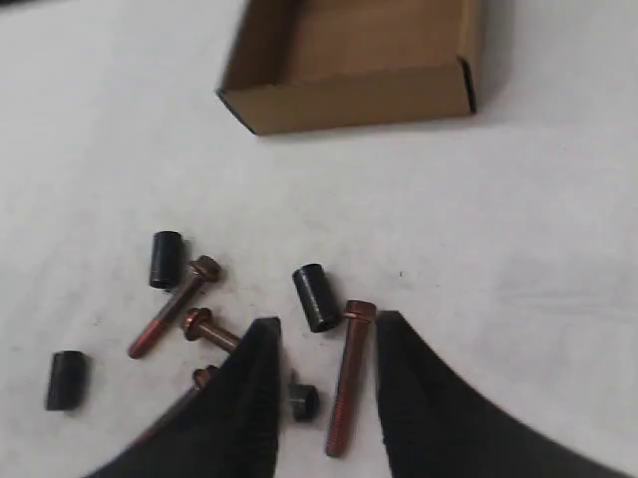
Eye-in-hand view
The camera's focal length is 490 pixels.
Prompt: Identify whichever of point column 506, row 436 and point column 16, row 17 lies farther from the camera. Reply in plain English.
Response: Point column 16, row 17 sits farther back.

Prompt: Tell me the distance between the camera and point column 212, row 442. Give it in millimetres. No need to be exact. Reply in plain English.
Response: I'd estimate 75 mm.

Prompt: What's the distance from my viewpoint to point column 51, row 357, in millimetres? No need to be exact. Reply in plain English.
Response: The camera is 263 mm from point column 51, row 357.

Prompt: Depth check: which is nearer the camera, point column 572, row 41 or point column 429, row 443? Reply in plain English.
Response: Point column 429, row 443, it seems.

Prompt: What's the distance from my viewpoint to point column 586, row 117, in millimetres? No need to be exact. Reply in plain English.
Response: Somewhere near 215 mm.

